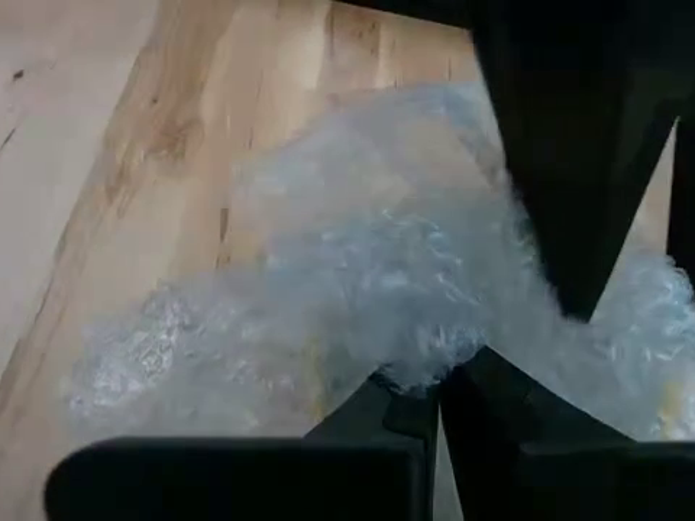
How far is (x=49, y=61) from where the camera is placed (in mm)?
253

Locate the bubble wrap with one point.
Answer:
(416,359)

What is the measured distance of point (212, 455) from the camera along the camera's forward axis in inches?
1.38

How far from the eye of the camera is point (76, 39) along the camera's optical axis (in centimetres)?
26.2

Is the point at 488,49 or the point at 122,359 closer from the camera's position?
the point at 488,49

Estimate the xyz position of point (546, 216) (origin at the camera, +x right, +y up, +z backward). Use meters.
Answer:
(0.042, 0.009, -0.094)

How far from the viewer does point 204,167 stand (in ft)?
0.771

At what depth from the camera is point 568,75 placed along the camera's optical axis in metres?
0.079

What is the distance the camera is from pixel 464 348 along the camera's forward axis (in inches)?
3.48

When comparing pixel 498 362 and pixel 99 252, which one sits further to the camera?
pixel 99 252

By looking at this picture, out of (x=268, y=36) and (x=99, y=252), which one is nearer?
(x=99, y=252)

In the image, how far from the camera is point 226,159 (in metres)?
0.238

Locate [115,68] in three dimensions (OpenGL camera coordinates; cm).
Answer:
(-12.0, 10.0, -25.7)

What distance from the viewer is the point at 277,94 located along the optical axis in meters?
0.263

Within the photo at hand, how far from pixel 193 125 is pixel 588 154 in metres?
0.210

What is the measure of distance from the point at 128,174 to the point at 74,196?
24mm

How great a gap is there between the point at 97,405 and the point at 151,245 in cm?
6.9
